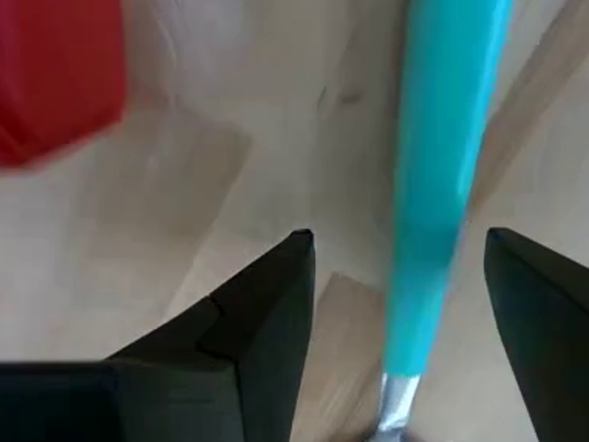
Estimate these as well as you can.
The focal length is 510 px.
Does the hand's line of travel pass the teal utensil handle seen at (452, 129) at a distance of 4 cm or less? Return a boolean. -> true
